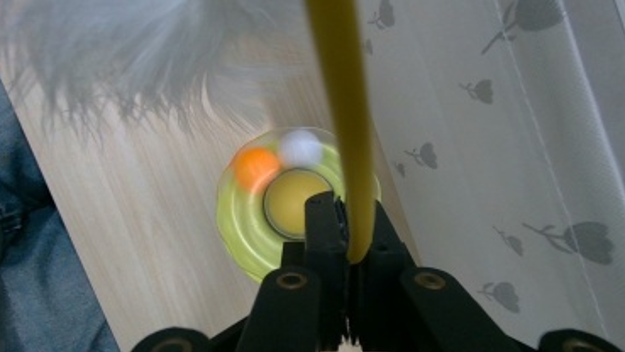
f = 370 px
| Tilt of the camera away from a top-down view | 9 degrees |
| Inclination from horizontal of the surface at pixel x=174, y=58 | 0 degrees |
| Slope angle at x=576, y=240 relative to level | 82 degrees |
